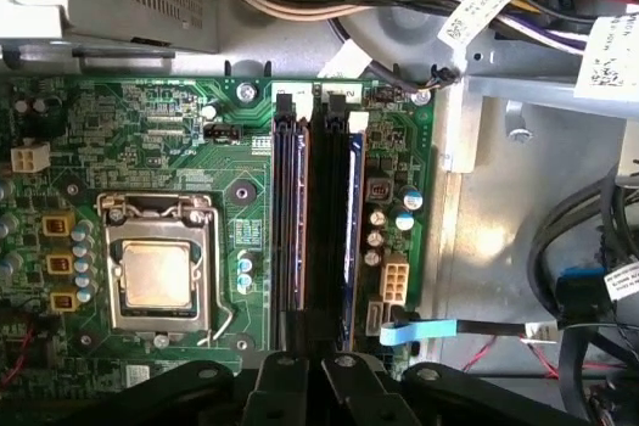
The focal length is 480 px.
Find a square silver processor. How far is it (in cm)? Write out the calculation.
Location: (157, 265)
Edge pixels: (123, 275), (190, 275)
Apparent span = 190 - 123 = 67 px
Real span ≈ 3.0 cm
Depth = focal length × real span / apparent span = 480 × 3.0 / 67 = 21.5 cm
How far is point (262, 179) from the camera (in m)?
0.21
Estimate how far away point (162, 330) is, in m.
0.22
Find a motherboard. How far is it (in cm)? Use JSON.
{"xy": [89, 235], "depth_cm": 21.5}
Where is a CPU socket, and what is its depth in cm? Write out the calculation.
Location: (162, 236)
Edge pixels: (108, 262), (219, 262)
Apparent span = 219 - 108 = 111 px
Real span ≈ 4.9 cm
Depth = focal length × real span / apparent span = 480 × 4.9 / 111 = 21.2 cm
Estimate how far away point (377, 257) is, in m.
0.20
